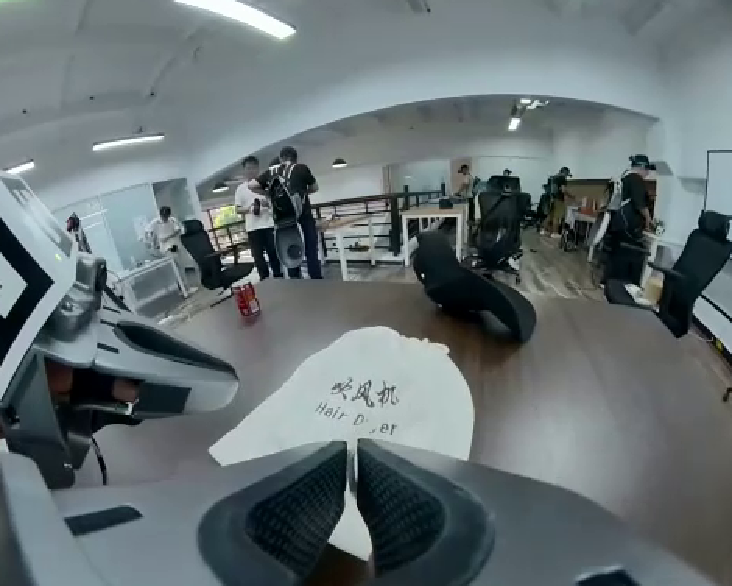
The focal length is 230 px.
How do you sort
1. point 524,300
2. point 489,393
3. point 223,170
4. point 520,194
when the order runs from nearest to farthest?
point 489,393 → point 524,300 → point 520,194 → point 223,170

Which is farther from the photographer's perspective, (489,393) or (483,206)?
(483,206)

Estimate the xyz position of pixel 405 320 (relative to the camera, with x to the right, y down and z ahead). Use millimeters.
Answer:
(76, 51, 440)

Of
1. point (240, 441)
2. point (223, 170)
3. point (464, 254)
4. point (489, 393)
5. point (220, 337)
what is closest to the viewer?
point (240, 441)

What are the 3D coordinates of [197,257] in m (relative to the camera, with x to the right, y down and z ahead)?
(-1.775, -0.414, 2.145)

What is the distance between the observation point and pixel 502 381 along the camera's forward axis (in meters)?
0.269

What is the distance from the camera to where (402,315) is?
459 millimetres

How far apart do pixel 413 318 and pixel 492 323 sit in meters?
0.147

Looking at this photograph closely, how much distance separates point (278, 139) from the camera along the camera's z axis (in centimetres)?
327.3

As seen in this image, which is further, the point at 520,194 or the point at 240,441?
the point at 520,194

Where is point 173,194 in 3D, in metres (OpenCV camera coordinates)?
(-4.177, -2.320, 4.120)

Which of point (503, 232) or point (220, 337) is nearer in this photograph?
point (220, 337)

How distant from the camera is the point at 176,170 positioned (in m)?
3.769

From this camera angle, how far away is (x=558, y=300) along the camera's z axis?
17.65 inches

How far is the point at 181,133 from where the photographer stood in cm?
360.7

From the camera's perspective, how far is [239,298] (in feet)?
1.737

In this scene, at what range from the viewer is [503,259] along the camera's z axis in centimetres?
229.6

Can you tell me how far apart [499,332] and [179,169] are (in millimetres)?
5975

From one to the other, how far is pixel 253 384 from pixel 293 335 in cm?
13.5

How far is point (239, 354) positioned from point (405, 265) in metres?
2.990

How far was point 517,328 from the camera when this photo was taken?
0.307 m

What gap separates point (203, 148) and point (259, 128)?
1.575 m

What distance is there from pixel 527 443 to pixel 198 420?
0.414m
